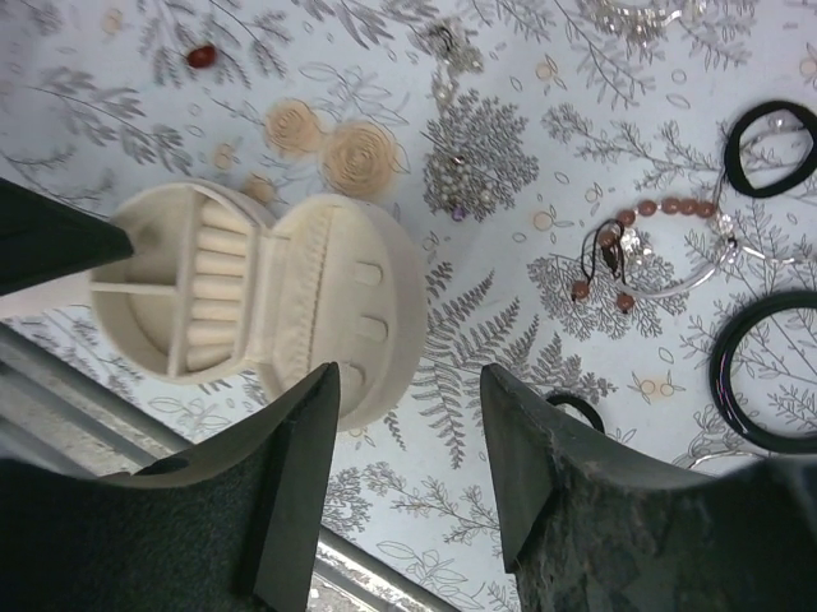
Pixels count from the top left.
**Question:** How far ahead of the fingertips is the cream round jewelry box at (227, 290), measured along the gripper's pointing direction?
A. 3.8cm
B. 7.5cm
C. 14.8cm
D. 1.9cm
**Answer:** B.

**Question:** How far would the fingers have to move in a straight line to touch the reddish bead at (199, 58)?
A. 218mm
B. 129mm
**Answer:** A.

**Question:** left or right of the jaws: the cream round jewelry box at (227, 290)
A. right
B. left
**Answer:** B.

